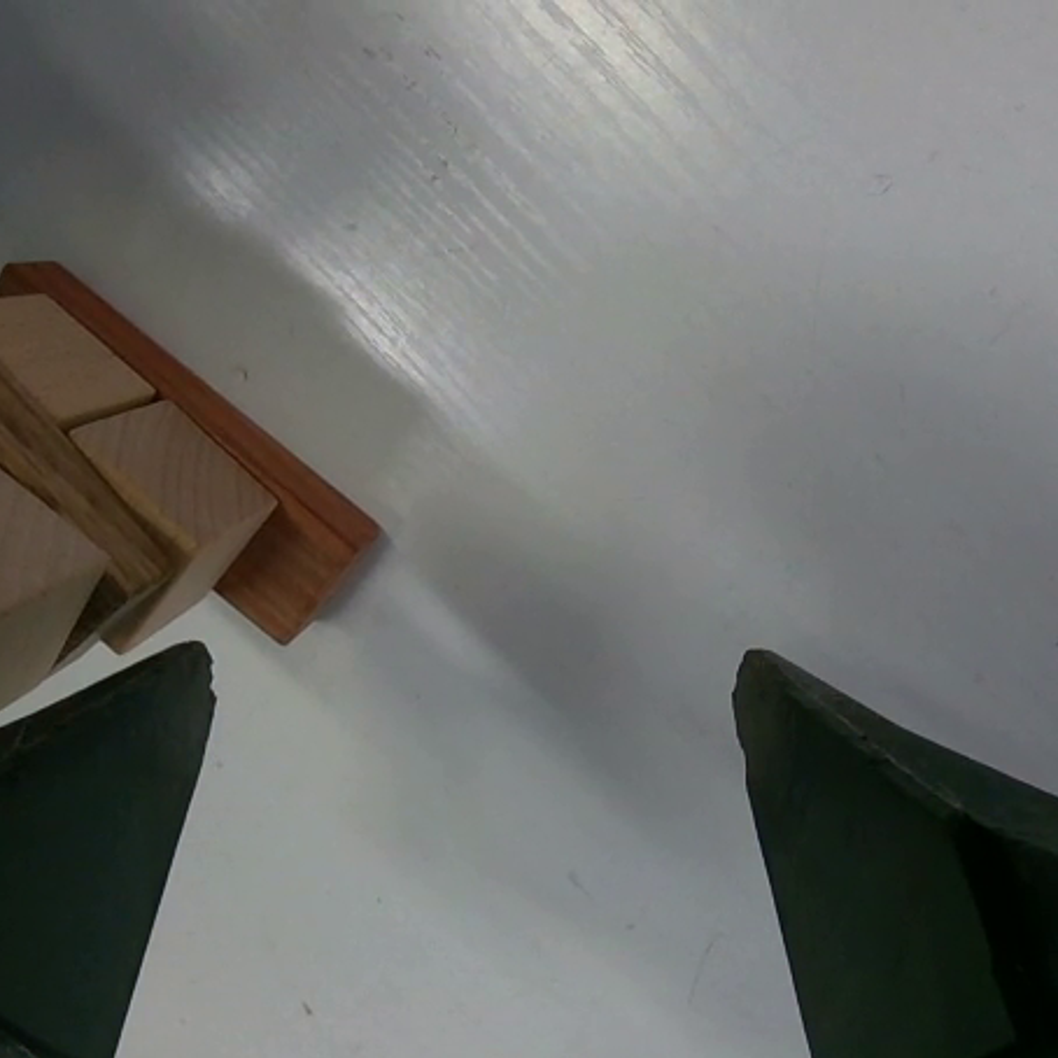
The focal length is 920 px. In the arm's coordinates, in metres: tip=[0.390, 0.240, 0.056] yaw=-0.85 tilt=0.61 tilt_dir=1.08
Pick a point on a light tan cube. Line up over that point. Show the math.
Light tan cube: pixel (57, 360)
Spot straight below the gripper: (528, 583)
Offset right in the image ≈ -0.079 m
Offset up in the image ≈ 0.047 m
Image right, in the arm's axes = (cos(yaw), sin(yaw)) = (cos(-0.85), sin(-0.85)) = (0.660, -0.751)
Image up, in the arm's axes = (-sin(yaw), cos(yaw)) = (0.751, 0.660)
Move = offset right × image right + offset up × image up = -0.079 × (0.660, -0.751) + 0.047 × (0.751, 0.660) = (-0.017, 0.090) m
Target = tip + move = (0.390, 0.240) + (-0.017, 0.090) = (0.373, 0.330) m
Length of the move = √((-0.017)² + 0.090²) = 0.092 m
Lined up already (within 0.02 m)? 0.092 ≥ 0.02, so no
